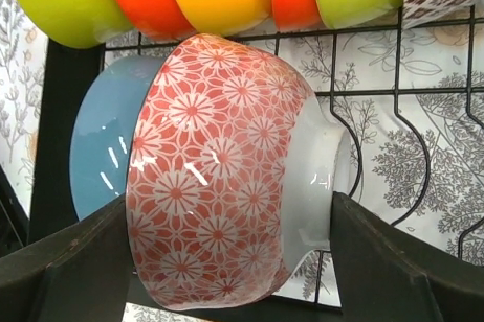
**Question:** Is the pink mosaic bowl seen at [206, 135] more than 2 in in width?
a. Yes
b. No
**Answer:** a.

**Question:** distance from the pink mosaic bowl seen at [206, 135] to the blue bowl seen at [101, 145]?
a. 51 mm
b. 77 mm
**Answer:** b.

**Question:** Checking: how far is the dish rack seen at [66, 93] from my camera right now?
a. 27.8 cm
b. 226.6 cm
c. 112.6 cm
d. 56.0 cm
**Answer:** a.

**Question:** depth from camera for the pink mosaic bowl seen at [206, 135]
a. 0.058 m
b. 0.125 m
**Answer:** b.

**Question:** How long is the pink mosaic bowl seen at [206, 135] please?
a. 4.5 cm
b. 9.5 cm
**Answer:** b.

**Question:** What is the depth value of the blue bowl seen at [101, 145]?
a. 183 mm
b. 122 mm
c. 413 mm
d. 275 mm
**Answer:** a.

